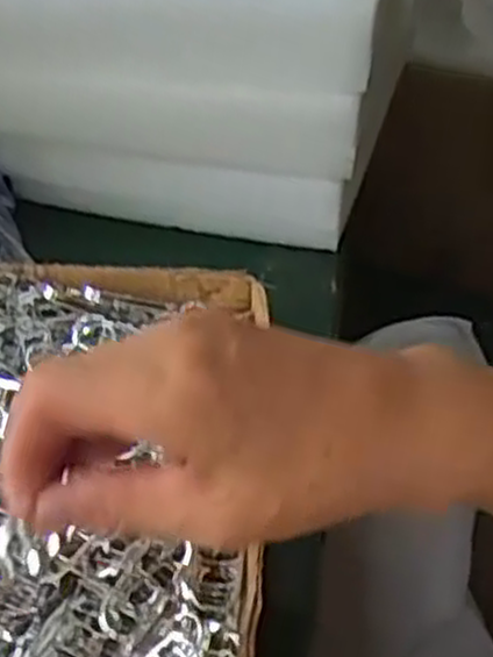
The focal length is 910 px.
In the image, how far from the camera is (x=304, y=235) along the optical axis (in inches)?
22.05

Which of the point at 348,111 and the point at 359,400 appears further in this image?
the point at 348,111

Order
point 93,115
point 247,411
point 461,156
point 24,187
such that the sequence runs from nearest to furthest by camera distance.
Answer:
point 247,411, point 93,115, point 24,187, point 461,156

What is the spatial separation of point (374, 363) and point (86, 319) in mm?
205

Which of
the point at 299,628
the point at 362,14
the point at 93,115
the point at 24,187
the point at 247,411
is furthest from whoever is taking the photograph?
the point at 24,187

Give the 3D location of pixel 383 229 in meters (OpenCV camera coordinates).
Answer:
(0.246, -0.173, 1.699)

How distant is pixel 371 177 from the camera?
5.237 feet

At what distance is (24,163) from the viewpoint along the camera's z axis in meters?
0.574

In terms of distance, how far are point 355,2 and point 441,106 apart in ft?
3.258

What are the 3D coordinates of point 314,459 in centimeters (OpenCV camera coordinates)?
(2.1, 4.0, 27.6)

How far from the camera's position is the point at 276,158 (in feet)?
1.743

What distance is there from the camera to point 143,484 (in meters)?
0.286

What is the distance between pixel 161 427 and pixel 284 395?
3.8 cm

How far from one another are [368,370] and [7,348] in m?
0.227

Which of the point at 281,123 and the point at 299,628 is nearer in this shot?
the point at 299,628

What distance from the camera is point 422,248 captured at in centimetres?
176.4

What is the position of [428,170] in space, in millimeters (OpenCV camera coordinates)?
(303, -257, 1586)

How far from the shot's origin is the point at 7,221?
1.846 ft

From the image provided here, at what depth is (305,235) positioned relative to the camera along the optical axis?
560mm

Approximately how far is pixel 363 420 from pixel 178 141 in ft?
0.971

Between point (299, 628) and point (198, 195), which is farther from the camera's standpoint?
point (198, 195)

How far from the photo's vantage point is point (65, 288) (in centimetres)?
48.0

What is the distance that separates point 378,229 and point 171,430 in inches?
57.83
